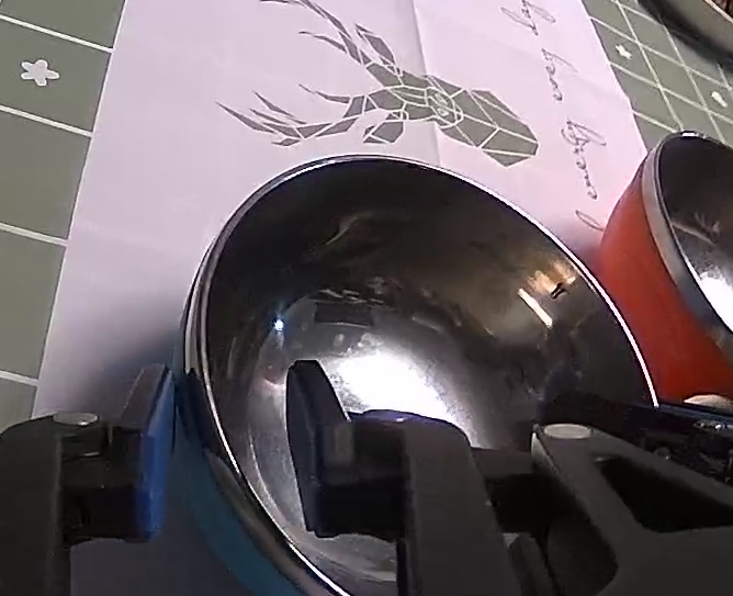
Between the spot at pixel (348, 229) and the spot at pixel (581, 165), the more distant from the lens is the spot at pixel (581, 165).
Between the blue-walled steel bowl at pixel (410, 321) and the spot at pixel (290, 130), the more distant from the lens is the spot at pixel (290, 130).
The spot at pixel (52, 180) appears at a camera distance of 24.8 cm.
The estimated depth of the spot at pixel (46, 90) from the camera is 26.7 cm.
From where the picture was taken, the spot at pixel (465, 395) is about 24.3 cm away.
